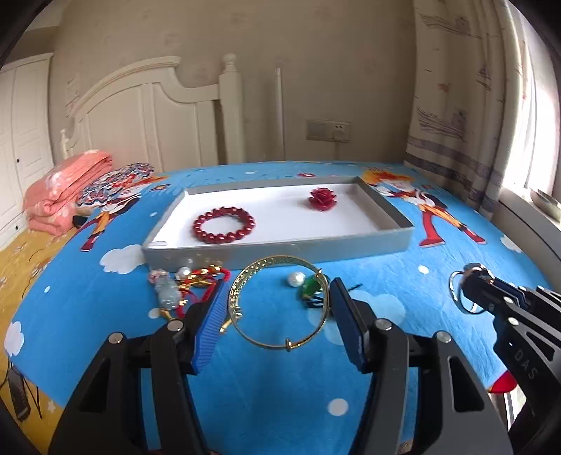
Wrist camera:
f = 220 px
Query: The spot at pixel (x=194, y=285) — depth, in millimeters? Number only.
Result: 187
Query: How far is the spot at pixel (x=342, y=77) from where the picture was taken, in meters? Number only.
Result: 0.687
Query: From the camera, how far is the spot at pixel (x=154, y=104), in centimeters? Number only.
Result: 78.3
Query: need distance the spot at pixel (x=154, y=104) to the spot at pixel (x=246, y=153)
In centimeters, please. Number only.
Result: 54.6
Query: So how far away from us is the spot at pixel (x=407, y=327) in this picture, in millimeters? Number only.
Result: 142
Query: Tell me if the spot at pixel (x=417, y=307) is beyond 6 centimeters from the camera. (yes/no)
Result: yes
